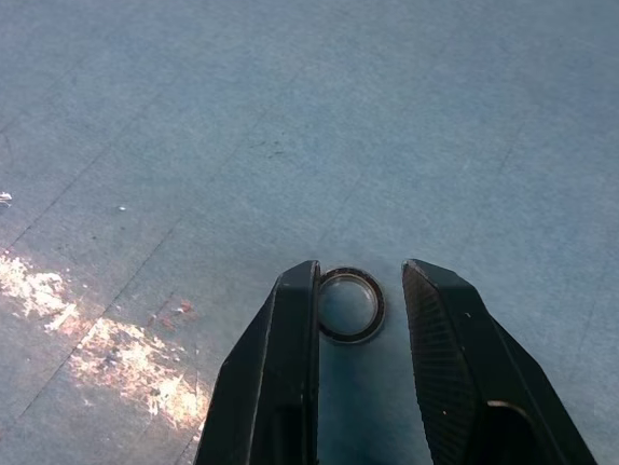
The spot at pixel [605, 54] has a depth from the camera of 6.6 inches.
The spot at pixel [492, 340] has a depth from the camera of 2.7 inches.
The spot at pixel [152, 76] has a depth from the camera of 6.0 inches.
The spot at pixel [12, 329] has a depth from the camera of 4.4 inches.
